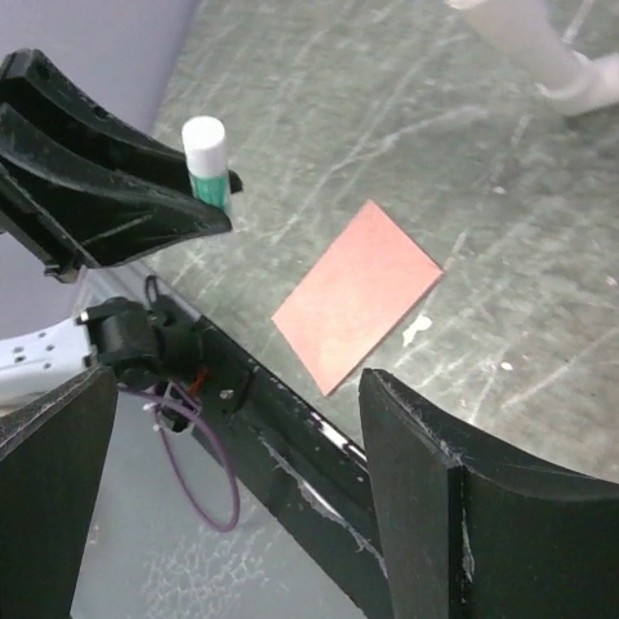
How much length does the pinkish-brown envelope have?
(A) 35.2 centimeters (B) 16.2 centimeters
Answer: (B)
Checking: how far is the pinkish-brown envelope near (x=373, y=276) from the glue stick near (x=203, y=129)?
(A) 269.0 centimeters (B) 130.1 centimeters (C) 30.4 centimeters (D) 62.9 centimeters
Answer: (C)
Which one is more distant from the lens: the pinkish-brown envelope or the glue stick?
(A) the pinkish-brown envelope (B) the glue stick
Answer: (A)
